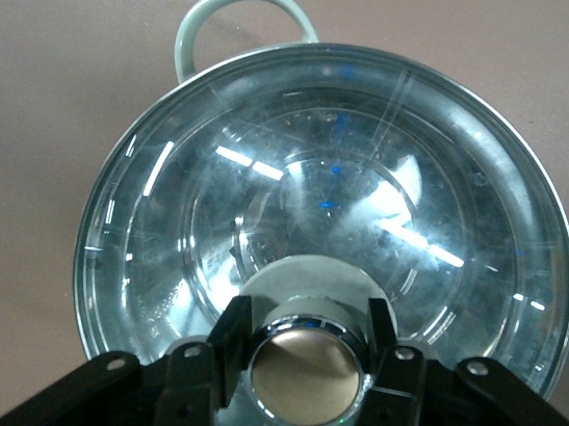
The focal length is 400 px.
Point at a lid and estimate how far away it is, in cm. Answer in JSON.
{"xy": [345, 153], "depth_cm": 27.7}
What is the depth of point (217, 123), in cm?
20.7
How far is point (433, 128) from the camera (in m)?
0.203
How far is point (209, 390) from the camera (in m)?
0.092
